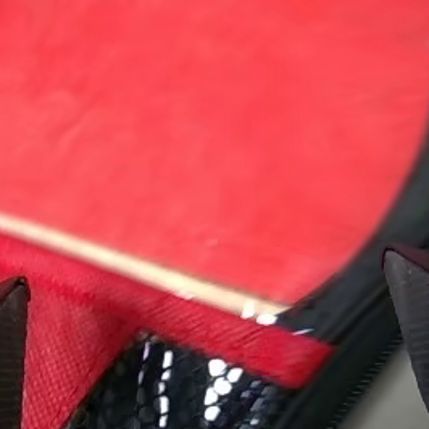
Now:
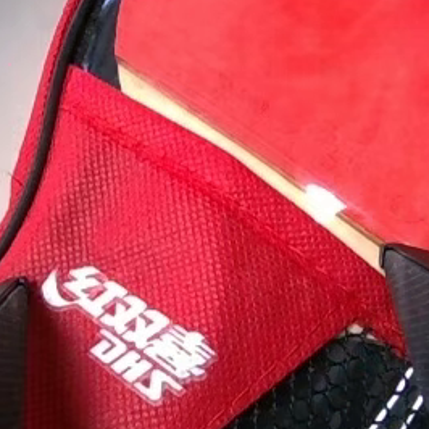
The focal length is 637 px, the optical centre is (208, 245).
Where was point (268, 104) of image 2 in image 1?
[62, 172]
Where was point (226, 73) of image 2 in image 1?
[23, 156]
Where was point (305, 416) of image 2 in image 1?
[142, 421]
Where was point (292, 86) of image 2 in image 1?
[79, 151]
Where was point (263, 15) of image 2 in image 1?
[45, 98]
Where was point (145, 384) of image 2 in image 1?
out of view
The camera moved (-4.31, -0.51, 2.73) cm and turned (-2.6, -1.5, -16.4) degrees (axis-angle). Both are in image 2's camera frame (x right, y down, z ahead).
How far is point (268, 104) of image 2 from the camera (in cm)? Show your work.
In image 1: (62, 172)
Lens distortion: small
With the camera's turn undone = (62, 172) rotated by (2.6, 1.5, 16.4) degrees = (109, 107)
Shift in x = 109 - 268 = -159 px
Pixels from centre = 109 - 208 = -99 px
Depth = (focal length * move right - pixels from centre * move ahead) / shift = (637 * (-4.31) - (-99) * 2.73) / (-159) = (-2745.47 - (-270.27)) / (-159) = -2475.2 / (-159) = 15.6 cm
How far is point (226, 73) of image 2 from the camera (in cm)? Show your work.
In image 1: (23, 156)
Lens distortion: small
With the camera's turn undone = (23, 156) rotated by (2.6, 1.5, 16.4) degrees = (76, 81)
Shift in x = 76 - 226 = -150 px
Pixels from centre = 76 - 208 = -132 px
Depth = (focal length * move right - pixels from centre * move ahead) / shift = (637 * (-4.31) - (-132) * 2.73) / (-150) = (-2745.47 - (-360.36)) / (-150) = -2385.11 / (-150) = 15.9 cm
